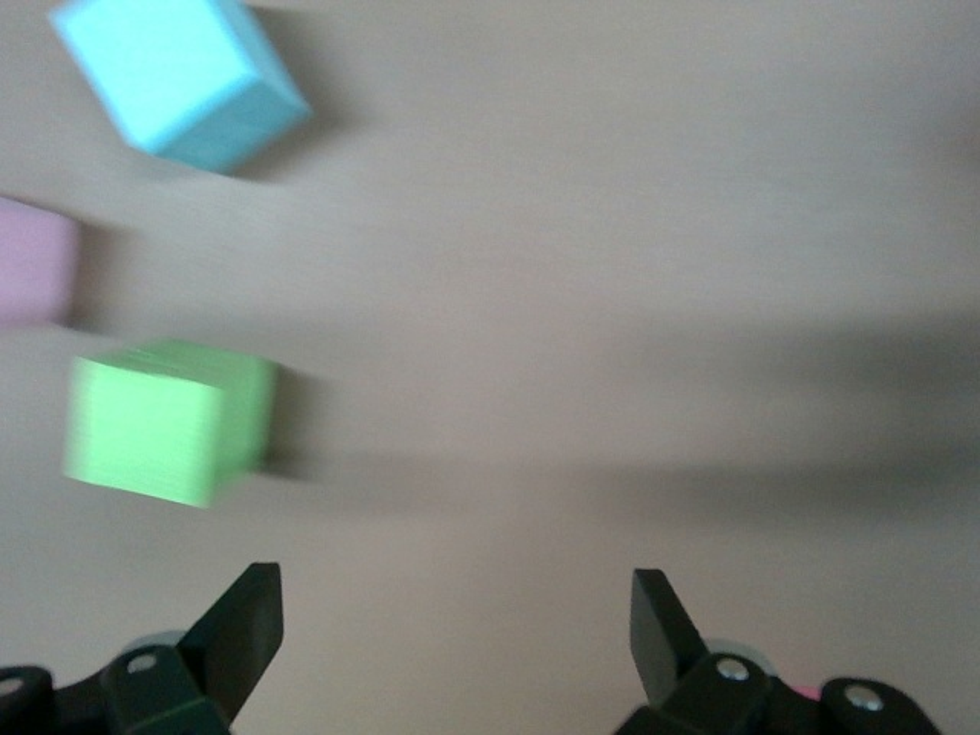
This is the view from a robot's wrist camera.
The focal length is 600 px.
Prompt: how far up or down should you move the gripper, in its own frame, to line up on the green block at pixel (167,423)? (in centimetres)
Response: 3.1 cm up

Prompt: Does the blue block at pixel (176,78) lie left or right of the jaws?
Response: left

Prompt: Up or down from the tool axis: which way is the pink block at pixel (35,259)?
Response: up

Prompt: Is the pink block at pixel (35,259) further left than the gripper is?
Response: yes

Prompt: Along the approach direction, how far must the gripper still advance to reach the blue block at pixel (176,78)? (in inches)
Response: 3.4 in

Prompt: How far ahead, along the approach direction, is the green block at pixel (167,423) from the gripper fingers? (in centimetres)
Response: 10.5 cm

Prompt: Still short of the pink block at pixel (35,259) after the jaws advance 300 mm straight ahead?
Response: no

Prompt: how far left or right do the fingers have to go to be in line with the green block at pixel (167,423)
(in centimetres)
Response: 13.8 cm left

